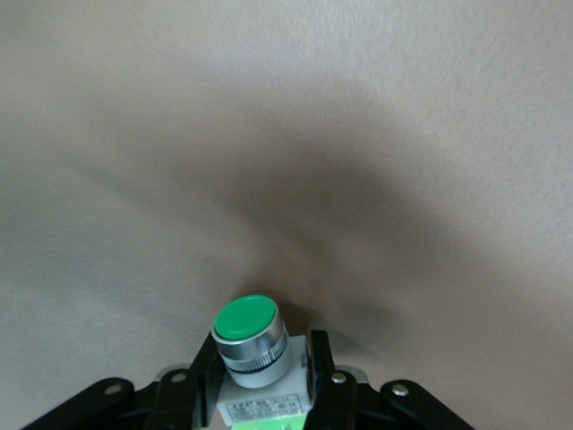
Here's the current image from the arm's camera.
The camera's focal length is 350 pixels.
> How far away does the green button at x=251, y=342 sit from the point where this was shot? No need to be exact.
About 5in from the camera.
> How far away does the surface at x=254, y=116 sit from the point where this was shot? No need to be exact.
About 5in from the camera.
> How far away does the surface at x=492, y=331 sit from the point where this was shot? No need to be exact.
About 7in from the camera.
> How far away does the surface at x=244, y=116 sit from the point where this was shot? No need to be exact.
About 5in from the camera.
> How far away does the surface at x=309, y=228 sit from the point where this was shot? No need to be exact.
About 6in from the camera.
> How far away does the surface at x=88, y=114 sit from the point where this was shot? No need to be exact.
About 5in from the camera.
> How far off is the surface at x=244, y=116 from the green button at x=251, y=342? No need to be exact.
approx 3in
